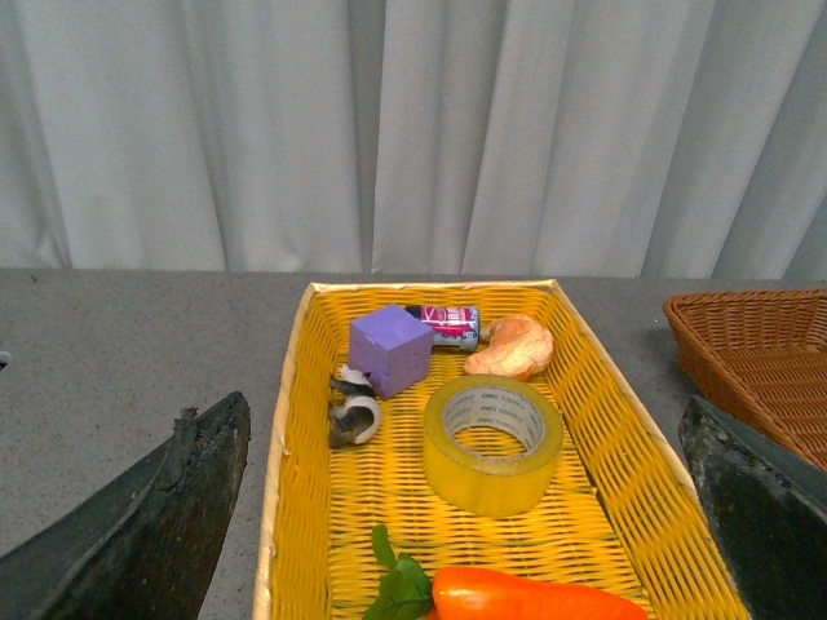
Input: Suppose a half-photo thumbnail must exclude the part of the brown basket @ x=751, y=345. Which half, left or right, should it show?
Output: left
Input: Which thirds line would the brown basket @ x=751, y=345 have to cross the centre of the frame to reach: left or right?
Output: left
